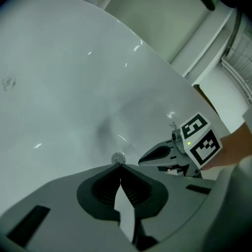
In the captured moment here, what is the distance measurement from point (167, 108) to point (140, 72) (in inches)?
7.26

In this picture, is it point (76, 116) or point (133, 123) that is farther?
point (133, 123)

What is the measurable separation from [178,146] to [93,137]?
0.282m

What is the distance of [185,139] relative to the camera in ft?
0.428

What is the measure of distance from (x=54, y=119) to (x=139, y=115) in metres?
0.329

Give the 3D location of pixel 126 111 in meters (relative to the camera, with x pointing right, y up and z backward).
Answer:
(0.004, 0.063, -0.308)

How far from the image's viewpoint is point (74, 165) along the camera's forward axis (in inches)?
8.97

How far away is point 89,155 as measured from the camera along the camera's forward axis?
254mm

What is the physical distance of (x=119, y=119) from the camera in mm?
318

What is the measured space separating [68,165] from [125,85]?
373 millimetres

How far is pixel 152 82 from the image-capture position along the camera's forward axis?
0.268 metres

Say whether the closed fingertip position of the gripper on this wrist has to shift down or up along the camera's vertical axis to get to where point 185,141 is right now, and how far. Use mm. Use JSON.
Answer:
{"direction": "up", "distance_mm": 25}

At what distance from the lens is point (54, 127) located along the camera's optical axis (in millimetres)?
197

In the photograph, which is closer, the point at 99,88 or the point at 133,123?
the point at 99,88

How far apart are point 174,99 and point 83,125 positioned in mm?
381

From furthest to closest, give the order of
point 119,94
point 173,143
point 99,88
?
point 119,94
point 99,88
point 173,143

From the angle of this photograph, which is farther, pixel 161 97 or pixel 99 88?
pixel 161 97

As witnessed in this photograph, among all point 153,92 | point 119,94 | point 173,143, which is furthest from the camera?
point 153,92

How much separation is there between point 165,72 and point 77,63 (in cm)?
32.5

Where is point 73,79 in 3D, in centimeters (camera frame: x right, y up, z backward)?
(-15.6, 14.4, -17.2)

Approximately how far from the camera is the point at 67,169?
21.3cm

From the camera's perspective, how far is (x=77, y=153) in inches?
9.25

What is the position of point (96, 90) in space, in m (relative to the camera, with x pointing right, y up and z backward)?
(-0.093, 0.118, -0.215)

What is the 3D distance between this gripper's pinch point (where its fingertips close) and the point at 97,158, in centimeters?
20.7

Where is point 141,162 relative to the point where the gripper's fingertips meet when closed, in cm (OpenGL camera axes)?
(4.7, -4.8, -8.7)

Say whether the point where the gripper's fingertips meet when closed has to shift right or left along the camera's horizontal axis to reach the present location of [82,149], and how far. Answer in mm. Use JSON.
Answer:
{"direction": "left", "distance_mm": 160}

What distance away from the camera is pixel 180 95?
27.5 centimetres
